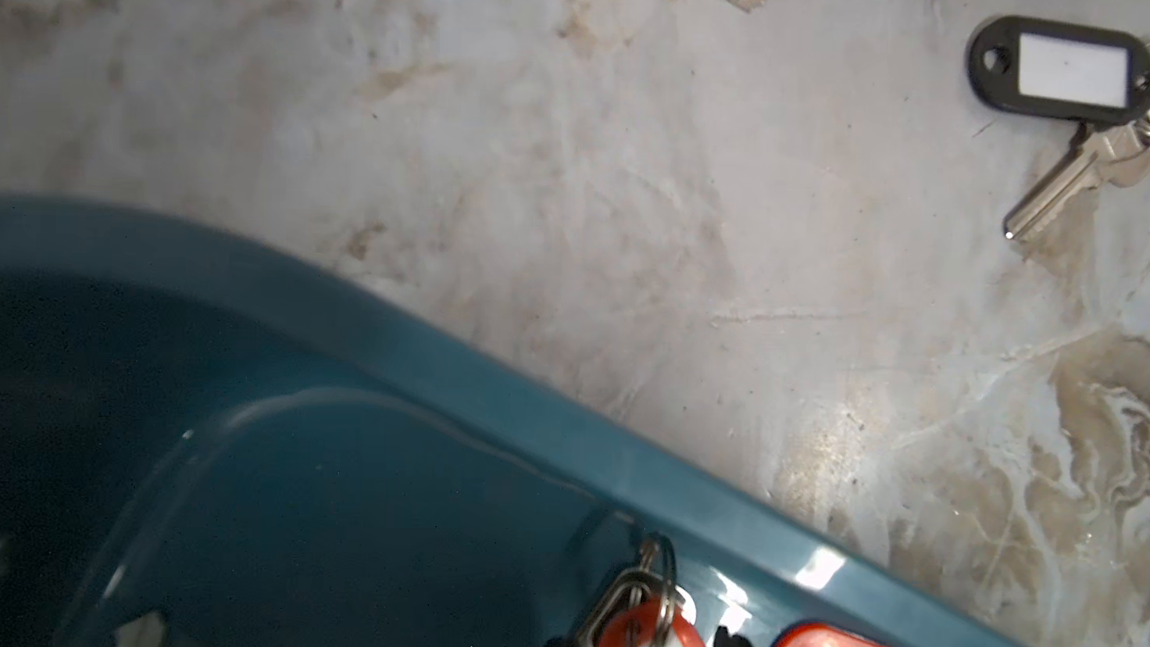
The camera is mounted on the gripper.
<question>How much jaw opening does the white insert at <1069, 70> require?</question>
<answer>Close to 0.014 m.</answer>
